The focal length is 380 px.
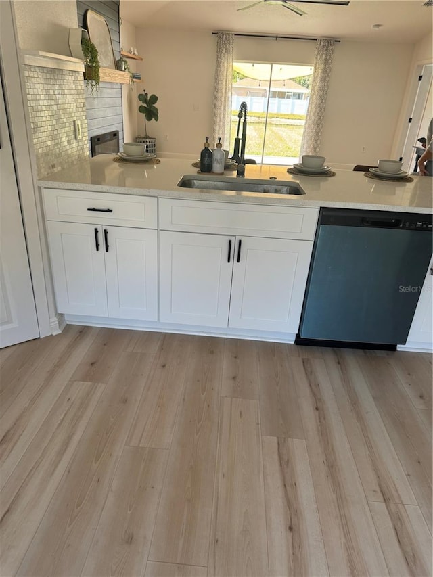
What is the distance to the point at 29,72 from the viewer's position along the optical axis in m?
1.86

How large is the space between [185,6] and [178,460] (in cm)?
656

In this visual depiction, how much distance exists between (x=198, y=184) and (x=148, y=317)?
903 mm

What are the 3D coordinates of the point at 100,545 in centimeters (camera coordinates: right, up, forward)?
(-38, -84, 123)

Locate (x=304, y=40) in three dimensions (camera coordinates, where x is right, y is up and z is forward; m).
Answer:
(1.62, 4.56, 6.99)

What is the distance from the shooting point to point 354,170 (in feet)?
11.4

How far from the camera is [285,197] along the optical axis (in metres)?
2.01

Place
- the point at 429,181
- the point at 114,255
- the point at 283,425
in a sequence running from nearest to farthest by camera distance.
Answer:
the point at 283,425 → the point at 114,255 → the point at 429,181

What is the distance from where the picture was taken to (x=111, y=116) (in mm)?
4695

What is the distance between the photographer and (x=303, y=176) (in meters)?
2.60

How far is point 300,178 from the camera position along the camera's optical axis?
8.29 ft

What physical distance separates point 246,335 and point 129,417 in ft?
3.04

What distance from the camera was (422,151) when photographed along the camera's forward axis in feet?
20.1

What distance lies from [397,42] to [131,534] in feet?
27.9

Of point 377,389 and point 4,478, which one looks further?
point 377,389

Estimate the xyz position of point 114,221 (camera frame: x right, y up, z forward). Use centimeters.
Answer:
(-56, 37, 208)

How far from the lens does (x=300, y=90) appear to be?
7473 mm

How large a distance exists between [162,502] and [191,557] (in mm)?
214

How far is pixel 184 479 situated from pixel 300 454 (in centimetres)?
50

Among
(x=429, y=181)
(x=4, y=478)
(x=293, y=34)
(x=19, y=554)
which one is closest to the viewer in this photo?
(x=19, y=554)

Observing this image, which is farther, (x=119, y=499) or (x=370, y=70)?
(x=370, y=70)

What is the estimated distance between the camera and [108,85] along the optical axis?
4477mm
